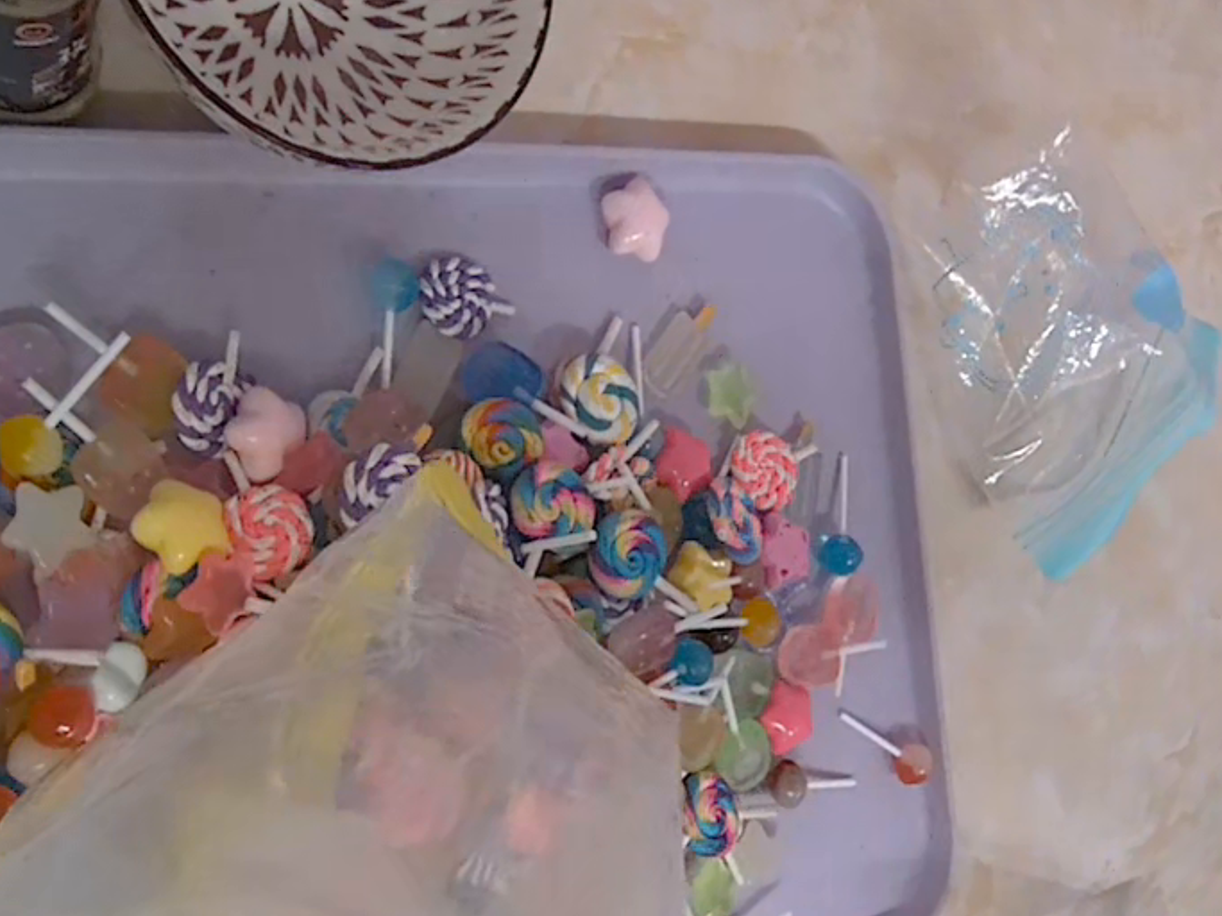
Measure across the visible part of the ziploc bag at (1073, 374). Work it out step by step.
Physical size ≈ 12.6 cm
Opposite edges: (951, 202), (1146, 478)
Apparent size = √((1146 - 951)² + (478 - 202)²) = 338 px
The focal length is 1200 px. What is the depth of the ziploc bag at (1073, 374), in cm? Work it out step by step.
Depth = focal length × physical size / apparent size = 1200 × 12.6 / 338 = 44.7 cm
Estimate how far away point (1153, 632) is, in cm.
53.4
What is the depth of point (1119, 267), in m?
0.471
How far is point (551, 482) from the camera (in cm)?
36.6
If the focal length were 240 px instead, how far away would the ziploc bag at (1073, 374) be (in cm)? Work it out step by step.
Depth = focal length × physical size / apparent size = 240 × 12.6 / 338 = 8.9 cm
